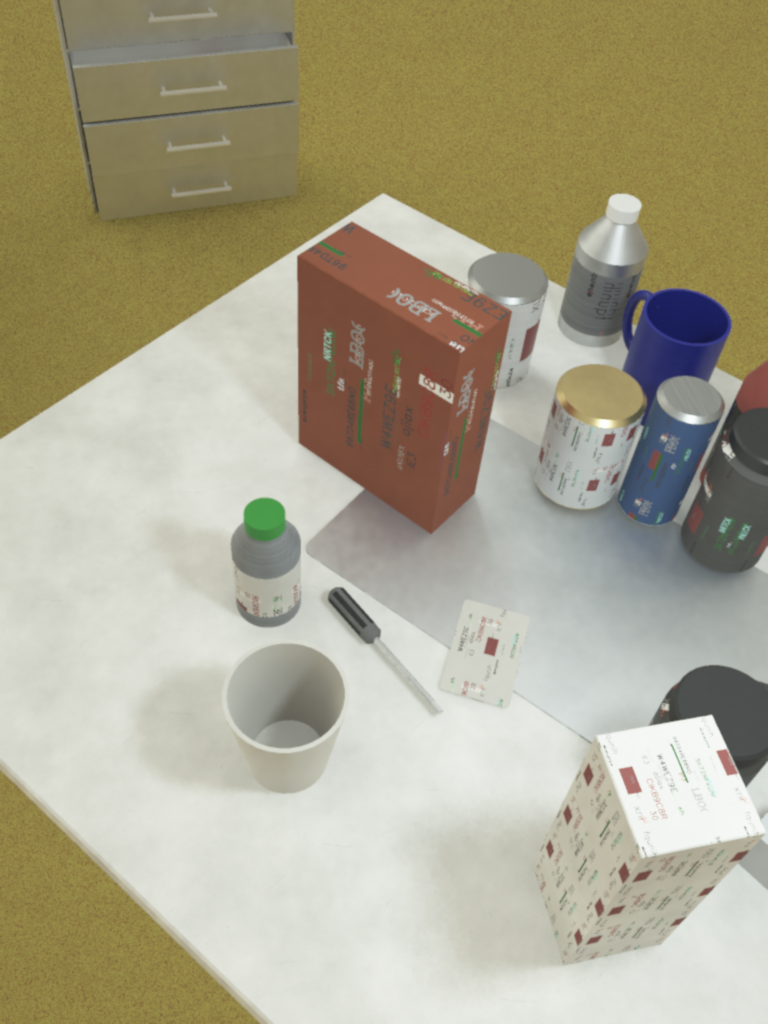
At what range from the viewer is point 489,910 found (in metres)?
0.65

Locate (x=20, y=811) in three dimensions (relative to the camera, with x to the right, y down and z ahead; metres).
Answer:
(-0.589, 0.485, 1.606)

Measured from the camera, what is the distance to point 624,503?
0.86m

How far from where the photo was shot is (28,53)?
10.333 ft

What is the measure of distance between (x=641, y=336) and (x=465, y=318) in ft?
0.84

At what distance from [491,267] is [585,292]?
0.383ft

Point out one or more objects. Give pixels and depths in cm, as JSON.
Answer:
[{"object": "card", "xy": [485, 654], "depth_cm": 76.8}, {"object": "bottle", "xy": [604, 275], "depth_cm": 94.3}]

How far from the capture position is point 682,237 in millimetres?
2733

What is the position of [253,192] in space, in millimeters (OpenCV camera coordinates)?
(-353, -865, 2684)

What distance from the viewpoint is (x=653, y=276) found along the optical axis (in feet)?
8.57

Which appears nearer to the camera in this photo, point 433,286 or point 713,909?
point 713,909

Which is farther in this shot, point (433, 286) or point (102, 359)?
point (102, 359)

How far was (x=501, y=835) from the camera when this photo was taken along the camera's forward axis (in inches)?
26.82

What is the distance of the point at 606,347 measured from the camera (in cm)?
101.2

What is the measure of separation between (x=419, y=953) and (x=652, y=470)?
412mm

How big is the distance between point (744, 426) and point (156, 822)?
0.52m

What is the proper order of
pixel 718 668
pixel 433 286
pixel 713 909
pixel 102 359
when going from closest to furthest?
pixel 718 668 → pixel 713 909 → pixel 433 286 → pixel 102 359

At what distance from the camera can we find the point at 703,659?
2.554ft
